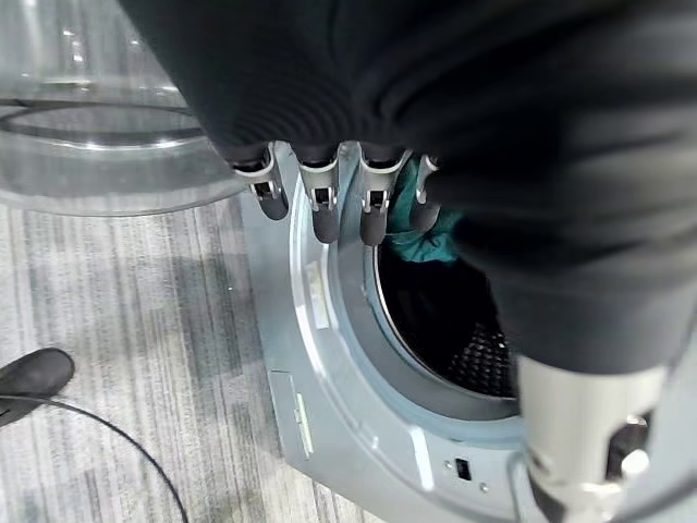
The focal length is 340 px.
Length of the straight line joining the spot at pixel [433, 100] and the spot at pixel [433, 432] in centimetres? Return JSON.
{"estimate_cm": 33.6}
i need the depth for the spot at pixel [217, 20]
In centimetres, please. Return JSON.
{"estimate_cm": 6.1}
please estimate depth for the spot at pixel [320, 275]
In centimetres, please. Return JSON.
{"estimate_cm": 44.2}
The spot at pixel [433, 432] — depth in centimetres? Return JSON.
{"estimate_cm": 33.8}
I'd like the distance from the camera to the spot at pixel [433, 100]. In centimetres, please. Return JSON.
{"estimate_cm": 6.2}
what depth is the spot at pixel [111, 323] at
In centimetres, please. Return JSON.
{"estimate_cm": 50.2}
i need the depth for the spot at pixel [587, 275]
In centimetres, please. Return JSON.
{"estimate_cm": 5.8}
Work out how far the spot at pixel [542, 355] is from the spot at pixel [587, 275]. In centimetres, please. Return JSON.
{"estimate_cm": 2.1}
